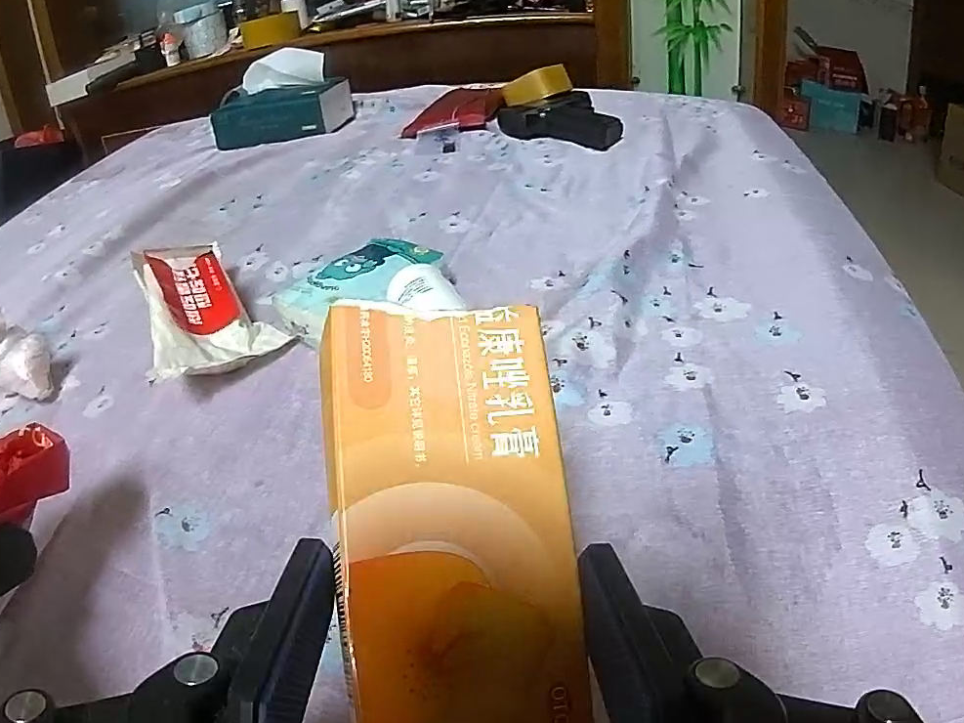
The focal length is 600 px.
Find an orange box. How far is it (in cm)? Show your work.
Position in the image: (459, 594)
Opposite edges: (339, 550), (570, 525)
Size in pixels = sqrt((570 - 339)^2 + (550 - 525)^2) = 232 px
Physical size: about 4.4 cm
Depth = focal length * physical size / size in pixels = 600 * 4.4 / 232 = 11.4 cm
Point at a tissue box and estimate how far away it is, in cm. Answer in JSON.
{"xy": [285, 113], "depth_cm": 57.9}
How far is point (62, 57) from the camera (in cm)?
103.6
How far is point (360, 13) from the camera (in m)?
0.870
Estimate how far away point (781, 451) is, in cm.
19.3
